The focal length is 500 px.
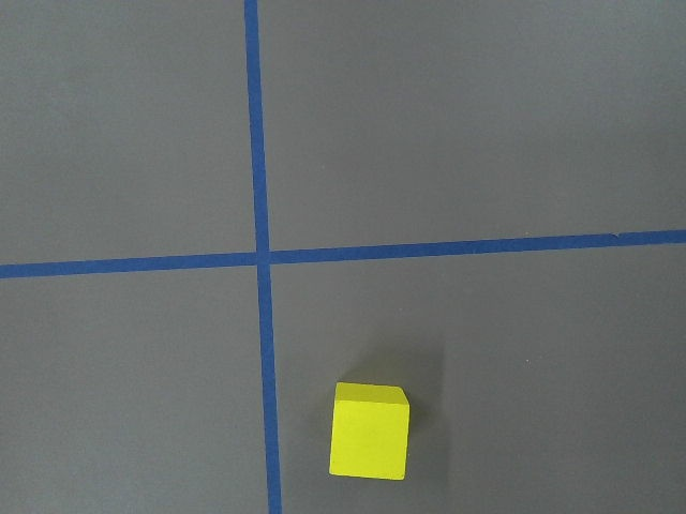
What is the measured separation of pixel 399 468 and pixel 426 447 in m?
0.061

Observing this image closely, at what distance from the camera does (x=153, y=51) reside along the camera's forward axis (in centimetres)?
37.5

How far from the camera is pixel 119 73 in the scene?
37.5 cm

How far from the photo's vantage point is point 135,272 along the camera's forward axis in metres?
0.375

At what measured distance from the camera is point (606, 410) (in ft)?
1.225

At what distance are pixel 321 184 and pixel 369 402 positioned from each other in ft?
0.529

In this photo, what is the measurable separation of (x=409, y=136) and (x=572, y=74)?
0.131m

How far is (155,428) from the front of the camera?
375 millimetres

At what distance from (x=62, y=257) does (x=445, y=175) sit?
29.5 centimetres

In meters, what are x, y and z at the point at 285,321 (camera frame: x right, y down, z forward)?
(-0.043, 0.047, 0.374)

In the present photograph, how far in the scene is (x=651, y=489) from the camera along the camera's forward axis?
37.3 centimetres

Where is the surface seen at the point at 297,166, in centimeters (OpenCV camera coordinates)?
(-3.4, -7.0, 37.4)

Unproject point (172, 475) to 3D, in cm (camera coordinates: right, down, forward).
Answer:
(-12.9, 16.4, 37.4)

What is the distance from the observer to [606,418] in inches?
14.70

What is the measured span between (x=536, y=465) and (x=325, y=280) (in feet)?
0.693

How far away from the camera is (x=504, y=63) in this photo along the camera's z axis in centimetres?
37.4

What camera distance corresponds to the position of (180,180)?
0.375 meters
